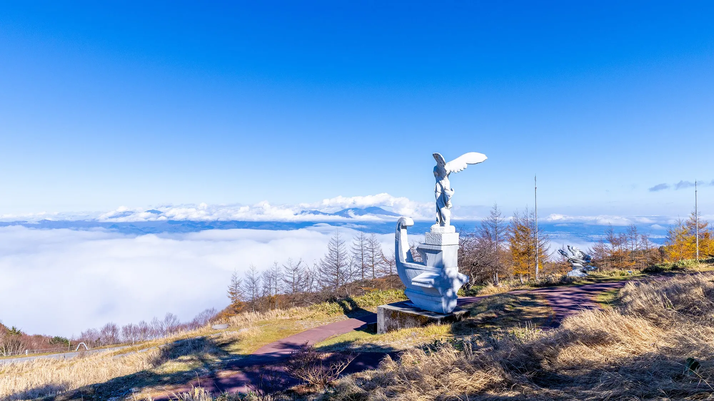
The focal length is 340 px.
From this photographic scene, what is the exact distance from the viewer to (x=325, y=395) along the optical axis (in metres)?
4.27

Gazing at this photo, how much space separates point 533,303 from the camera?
32.5 ft

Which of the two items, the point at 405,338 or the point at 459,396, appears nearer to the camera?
the point at 459,396

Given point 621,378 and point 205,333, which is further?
point 205,333

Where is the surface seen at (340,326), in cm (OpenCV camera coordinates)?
(-53, 395, 1075)

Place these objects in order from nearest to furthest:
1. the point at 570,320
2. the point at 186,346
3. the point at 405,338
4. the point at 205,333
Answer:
the point at 570,320 → the point at 405,338 → the point at 186,346 → the point at 205,333

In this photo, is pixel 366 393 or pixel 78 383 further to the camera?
pixel 78 383

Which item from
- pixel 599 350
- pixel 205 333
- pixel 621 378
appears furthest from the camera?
pixel 205 333

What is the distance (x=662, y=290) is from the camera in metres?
7.12

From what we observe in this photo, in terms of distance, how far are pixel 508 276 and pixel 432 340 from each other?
22399 millimetres

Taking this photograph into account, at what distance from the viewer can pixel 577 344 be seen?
404cm

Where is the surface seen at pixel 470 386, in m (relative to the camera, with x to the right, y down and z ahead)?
(1.18, 1.93, 3.56)

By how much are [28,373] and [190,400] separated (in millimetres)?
7656

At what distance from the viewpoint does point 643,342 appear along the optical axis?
389cm

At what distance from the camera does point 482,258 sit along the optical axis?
19.2 m

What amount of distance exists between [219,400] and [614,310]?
633 cm

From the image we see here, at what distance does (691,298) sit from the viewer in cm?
566

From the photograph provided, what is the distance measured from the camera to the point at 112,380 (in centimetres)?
594

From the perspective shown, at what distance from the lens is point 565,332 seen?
14.4 feet

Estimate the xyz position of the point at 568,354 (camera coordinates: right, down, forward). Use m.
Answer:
(2.38, 1.73, 3.85)

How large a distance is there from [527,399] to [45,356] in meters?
20.1

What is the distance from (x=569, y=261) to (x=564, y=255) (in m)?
0.70

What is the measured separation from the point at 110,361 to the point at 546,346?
32.2 ft
